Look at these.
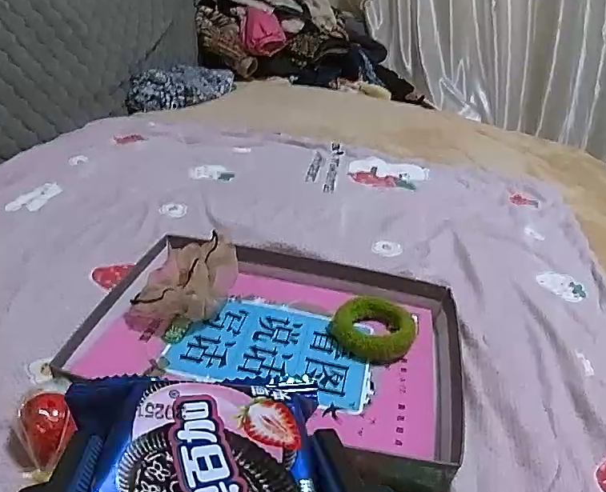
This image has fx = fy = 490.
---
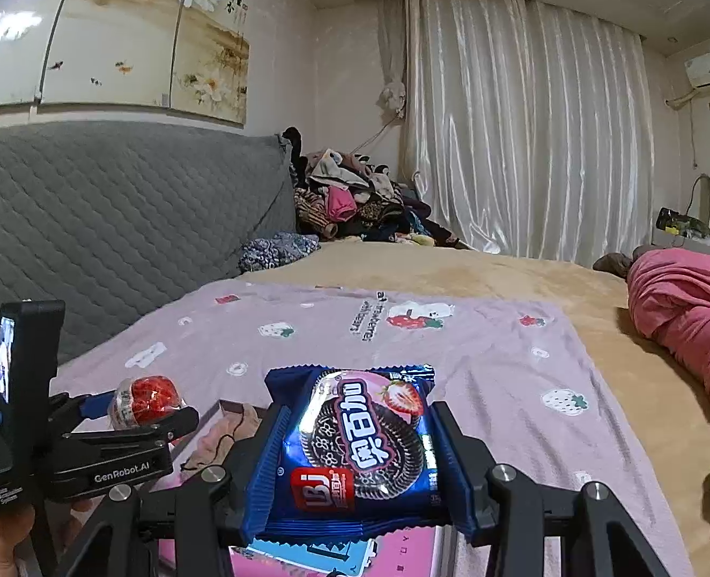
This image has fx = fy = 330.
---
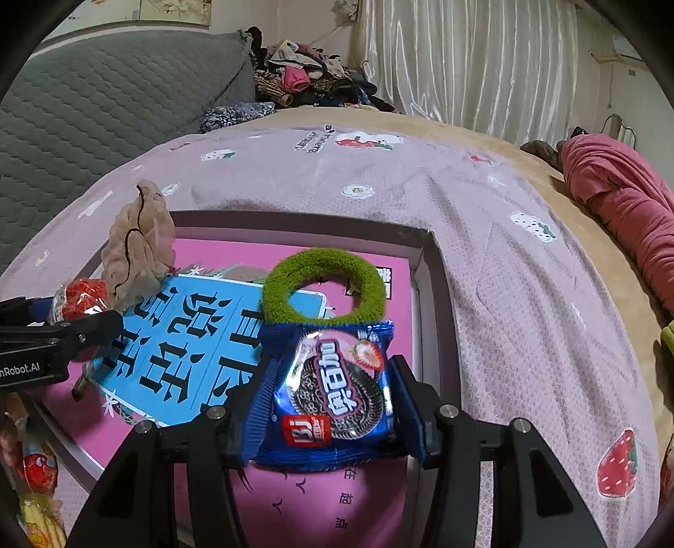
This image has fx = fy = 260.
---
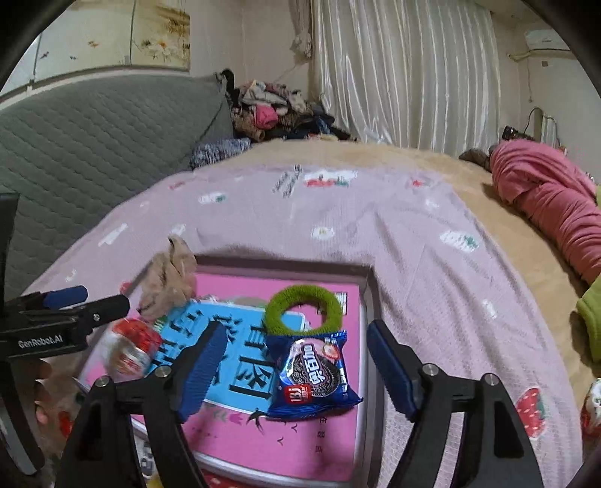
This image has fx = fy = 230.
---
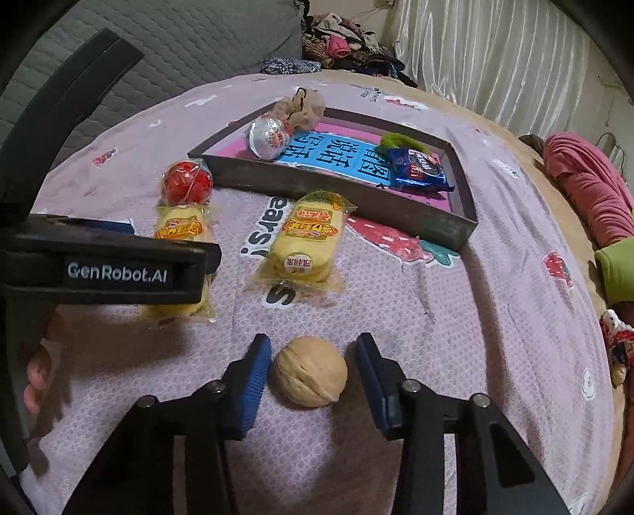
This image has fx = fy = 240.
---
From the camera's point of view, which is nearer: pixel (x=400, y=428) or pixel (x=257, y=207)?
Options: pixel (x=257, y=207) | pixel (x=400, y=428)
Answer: pixel (x=400, y=428)
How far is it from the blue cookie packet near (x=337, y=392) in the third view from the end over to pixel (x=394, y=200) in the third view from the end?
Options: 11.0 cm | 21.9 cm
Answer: 21.9 cm
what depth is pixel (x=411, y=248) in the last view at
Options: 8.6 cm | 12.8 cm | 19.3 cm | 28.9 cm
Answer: 19.3 cm
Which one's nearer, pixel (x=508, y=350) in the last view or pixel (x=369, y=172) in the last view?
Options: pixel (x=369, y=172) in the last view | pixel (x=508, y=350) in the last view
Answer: pixel (x=508, y=350) in the last view
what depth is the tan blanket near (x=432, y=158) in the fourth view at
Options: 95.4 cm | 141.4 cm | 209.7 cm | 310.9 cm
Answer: 95.4 cm
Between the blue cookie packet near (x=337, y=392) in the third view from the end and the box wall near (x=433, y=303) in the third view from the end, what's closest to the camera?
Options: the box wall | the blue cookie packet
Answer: the blue cookie packet
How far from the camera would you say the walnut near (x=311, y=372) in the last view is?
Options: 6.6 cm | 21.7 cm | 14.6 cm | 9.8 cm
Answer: 9.8 cm
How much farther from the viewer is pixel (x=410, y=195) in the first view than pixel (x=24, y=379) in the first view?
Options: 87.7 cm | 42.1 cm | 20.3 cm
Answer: 42.1 cm
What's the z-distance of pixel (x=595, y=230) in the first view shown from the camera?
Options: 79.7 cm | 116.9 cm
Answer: 79.7 cm
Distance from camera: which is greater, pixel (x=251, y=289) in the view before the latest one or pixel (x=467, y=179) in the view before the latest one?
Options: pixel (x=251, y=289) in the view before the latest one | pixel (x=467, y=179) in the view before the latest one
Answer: pixel (x=467, y=179) in the view before the latest one
